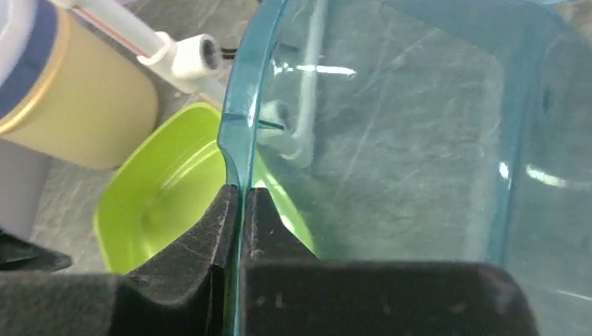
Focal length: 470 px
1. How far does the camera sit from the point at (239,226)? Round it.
approximately 5 inches
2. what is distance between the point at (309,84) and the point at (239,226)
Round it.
approximately 3 inches
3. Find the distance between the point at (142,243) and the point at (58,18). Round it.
approximately 15 inches
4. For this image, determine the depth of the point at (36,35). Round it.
approximately 24 inches
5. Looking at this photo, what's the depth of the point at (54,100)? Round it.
approximately 26 inches
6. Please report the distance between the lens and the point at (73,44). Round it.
approximately 26 inches
